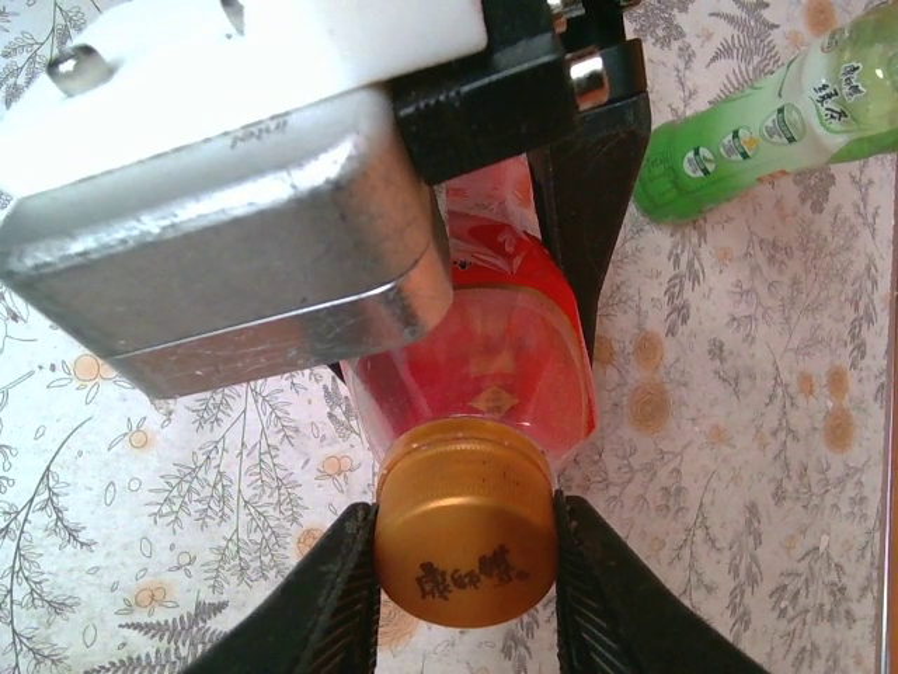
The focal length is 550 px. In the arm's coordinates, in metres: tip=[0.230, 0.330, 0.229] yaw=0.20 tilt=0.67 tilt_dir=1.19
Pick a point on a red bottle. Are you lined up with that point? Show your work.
Red bottle: pixel (491, 353)
Going straight down, the gripper lands at: (462, 525)
Offset right in the image ≈ 0.011 m
Offset up in the image ≈ 0.031 m
Image right, in the arm's axes = (cos(yaw), sin(yaw)) = (cos(0.20), sin(0.20)) = (0.980, 0.199)
Image up, in the arm's axes = (-sin(yaw), cos(yaw)) = (-0.199, 0.980)
Move = offset right × image right + offset up × image up = 0.011 × (0.980, 0.199) + 0.031 × (-0.199, 0.980) = (0.005, 0.033) m
Target = tip + move = (0.230, 0.330) + (0.005, 0.033) = (0.235, 0.363) m
Distance to move = √(0.005² + 0.033²) = 0.033 m
Lined up (within 0.02 m)? 0.033 ≥ 0.02, so no
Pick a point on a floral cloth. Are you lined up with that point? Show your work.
Floral cloth: pixel (730, 465)
Going straight down, the gripper lands at: (462, 525)
Offset right in the image ≈ 0.315 m
Offset up in the image ≈ -0.040 m, after correcting for the viewing angle (in raw pixels, the point is above the landing spot)
Image right, in the arm's axes = (cos(yaw), sin(yaw)) = (cos(0.20), sin(0.20)) = (0.980, 0.199)
Image up, in the arm's axes = (-sin(yaw), cos(yaw)) = (-0.199, 0.980)
Move = offset right × image right + offset up × image up = 0.315 × (0.980, 0.199) + (-0.040) × (-0.199, 0.980) = (0.317, 0.023) m
Target = tip + move = (0.230, 0.330) + (0.317, 0.023) = (0.547, 0.353) m
Distance to move = √(0.317² + 0.023²) = 0.318 m
Lined up (within 0.02 m)? 0.318 ≥ 0.02, so no
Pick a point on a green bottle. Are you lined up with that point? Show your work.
Green bottle: pixel (758, 134)
Going straight down, the gripper lands at: (462, 525)
Offset right in the image ≈ 0.221 m
Offset up in the image ≈ 0.154 m
Image right, in the arm's axes = (cos(yaw), sin(yaw)) = (cos(0.20), sin(0.20)) = (0.980, 0.199)
Image up, in the arm's axes = (-sin(yaw), cos(yaw)) = (-0.199, 0.980)
Move = offset right × image right + offset up × image up = 0.221 × (0.980, 0.199) + 0.154 × (-0.199, 0.980) = (0.186, 0.195) m
Target = tip + move = (0.230, 0.330) + (0.186, 0.195) = (0.416, 0.525) m
Distance to move = √(0.186² + 0.195²) = 0.269 m
Lined up (within 0.02 m)? 0.269 ≥ 0.02, so no
